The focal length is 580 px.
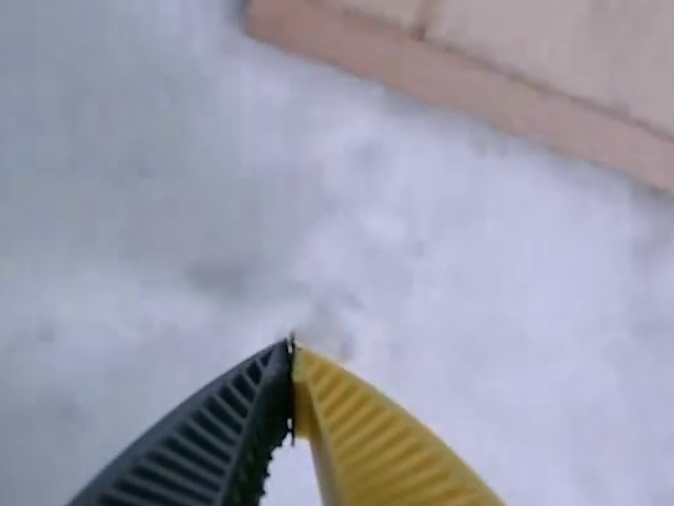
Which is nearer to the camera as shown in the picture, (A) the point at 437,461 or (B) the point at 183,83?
(A) the point at 437,461

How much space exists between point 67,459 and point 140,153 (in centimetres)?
8.7

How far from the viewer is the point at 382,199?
13.5cm

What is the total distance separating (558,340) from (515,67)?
6.6 cm

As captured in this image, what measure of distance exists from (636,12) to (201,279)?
4.41 inches

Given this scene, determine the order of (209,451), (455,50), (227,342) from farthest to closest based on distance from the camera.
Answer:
(227,342) → (455,50) → (209,451)

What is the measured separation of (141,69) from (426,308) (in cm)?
8.5

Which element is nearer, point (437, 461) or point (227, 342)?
point (437, 461)

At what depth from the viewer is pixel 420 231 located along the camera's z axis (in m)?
0.137

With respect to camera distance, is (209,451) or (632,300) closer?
(209,451)

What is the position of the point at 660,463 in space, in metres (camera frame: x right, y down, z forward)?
(0.086, 0.056, 0.155)

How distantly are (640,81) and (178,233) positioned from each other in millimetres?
108

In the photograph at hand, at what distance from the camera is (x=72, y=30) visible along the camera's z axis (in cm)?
12.4

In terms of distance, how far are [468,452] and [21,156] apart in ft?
0.436

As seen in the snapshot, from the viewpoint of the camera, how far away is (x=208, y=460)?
3.58 inches

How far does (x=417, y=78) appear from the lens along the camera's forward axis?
12.7 centimetres

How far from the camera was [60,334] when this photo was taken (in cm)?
14.5

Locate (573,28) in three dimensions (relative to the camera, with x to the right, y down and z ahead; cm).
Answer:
(4.9, -4.7, 12.4)

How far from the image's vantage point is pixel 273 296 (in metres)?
0.142

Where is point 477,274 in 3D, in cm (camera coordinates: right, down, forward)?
(3.4, 0.5, 14.0)

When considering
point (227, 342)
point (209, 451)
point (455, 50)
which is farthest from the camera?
point (227, 342)

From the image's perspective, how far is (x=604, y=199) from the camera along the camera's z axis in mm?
135

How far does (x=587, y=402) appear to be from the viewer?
0.150m
